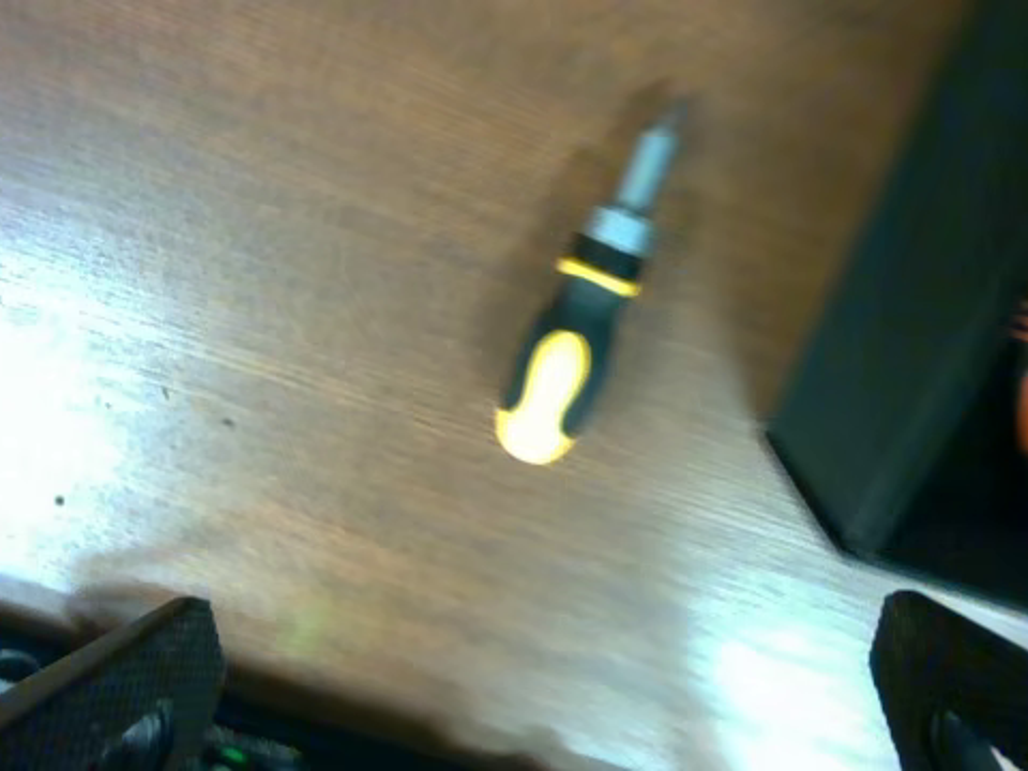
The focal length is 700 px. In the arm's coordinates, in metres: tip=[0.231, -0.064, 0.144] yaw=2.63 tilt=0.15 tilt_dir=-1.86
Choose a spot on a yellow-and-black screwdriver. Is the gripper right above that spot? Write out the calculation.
Yellow-and-black screwdriver: pixel (568, 358)
Where the gripper would land: (562, 372)
Offset right in the image ≈ 0.002 m
Offset up in the image ≈ 0.005 m
Image right, in the arm's axes = (cos(yaw), sin(yaw)) = (cos(2.63), sin(2.63)) = (-0.872, 0.490)
Image up, in the arm's axes = (-sin(yaw), cos(yaw)) = (-0.490, -0.872)
Move = offset right · image right + offset up · image up = 0.002 · (-0.872, 0.490) + 0.005 · (-0.490, -0.872) = (-0.004, -0.003) m
New position = tip + move = (0.231, -0.064) + (-0.004, -0.003) = (0.227, -0.067) m
Distance to move = √((-0.004)² + (-0.003)²) = 0.005 m
Lined up (within 0.02 m)? 0.005 < 0.02, so yes
